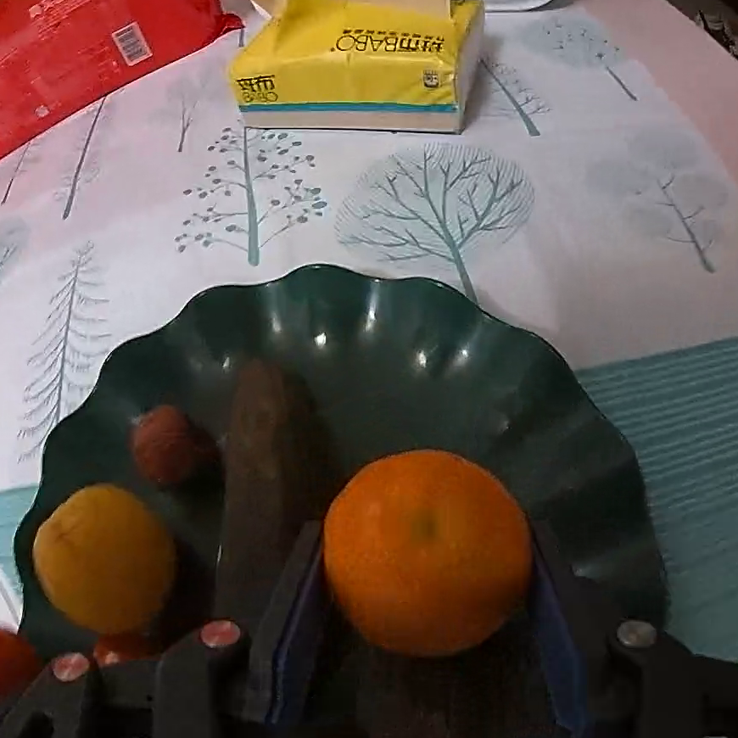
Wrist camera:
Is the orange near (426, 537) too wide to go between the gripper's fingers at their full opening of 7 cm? No
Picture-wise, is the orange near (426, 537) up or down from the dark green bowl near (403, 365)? down
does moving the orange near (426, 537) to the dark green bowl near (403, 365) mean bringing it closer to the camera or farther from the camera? farther
